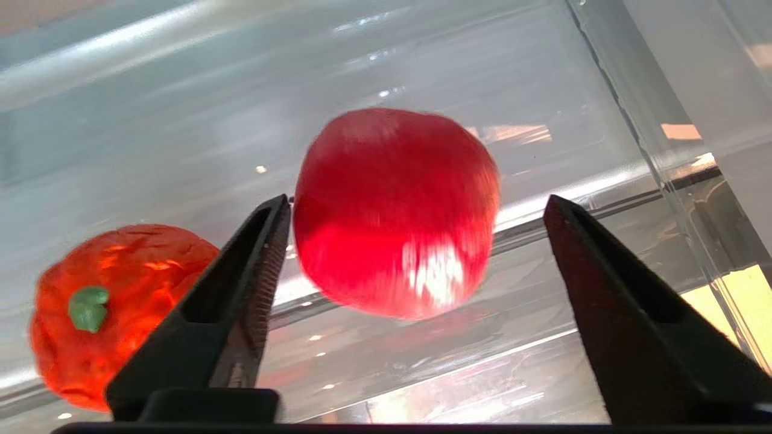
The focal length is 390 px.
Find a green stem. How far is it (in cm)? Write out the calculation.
Pixel: (88, 307)
Edges: (86, 331), (89, 286)
Span in pixels = √((89 − 86)² + (331 − 286)²) = 45 px
Physical span ≈ 1.6 cm
Depth = focal length × physical span / span in pixels = 390 × 1.6 / 45 = 13.9 cm
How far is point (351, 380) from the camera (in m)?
0.241
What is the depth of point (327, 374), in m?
0.242
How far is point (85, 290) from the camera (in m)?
0.137
